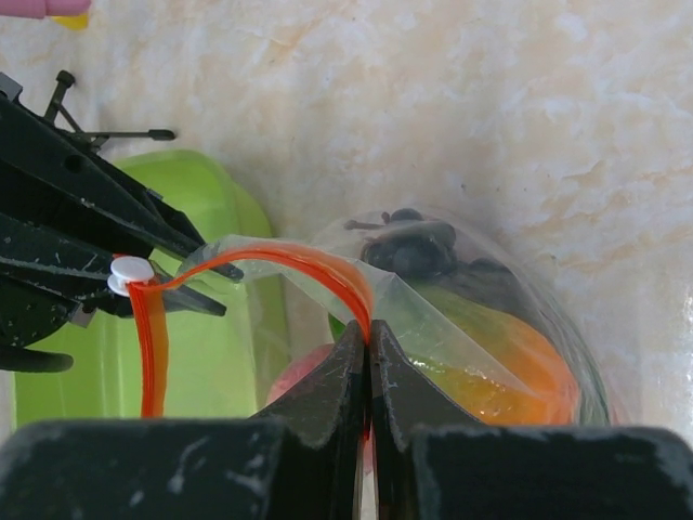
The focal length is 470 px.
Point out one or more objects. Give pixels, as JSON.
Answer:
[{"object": "zipper", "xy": [323, 265]}]

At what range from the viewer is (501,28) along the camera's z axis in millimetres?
342

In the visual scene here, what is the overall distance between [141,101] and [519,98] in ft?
1.30

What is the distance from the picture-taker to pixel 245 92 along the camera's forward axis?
0.45 m

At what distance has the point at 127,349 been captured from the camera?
502 millimetres

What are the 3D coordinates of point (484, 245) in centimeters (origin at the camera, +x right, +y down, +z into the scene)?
(10.1, -1.1, 33.5)

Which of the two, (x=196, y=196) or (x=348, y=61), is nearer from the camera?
(x=348, y=61)

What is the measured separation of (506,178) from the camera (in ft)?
1.09

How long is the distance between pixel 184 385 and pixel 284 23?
1.124 feet

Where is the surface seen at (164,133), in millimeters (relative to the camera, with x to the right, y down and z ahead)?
(-182, -127, 484)

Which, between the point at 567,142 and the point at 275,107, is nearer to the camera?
the point at 567,142

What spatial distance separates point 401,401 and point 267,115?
1.302ft

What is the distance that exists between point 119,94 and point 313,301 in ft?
1.11

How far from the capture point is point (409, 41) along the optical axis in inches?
14.81

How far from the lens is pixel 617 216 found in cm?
29.8

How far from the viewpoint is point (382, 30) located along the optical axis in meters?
0.39

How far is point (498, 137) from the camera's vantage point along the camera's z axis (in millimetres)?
338

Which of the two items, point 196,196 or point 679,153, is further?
point 196,196
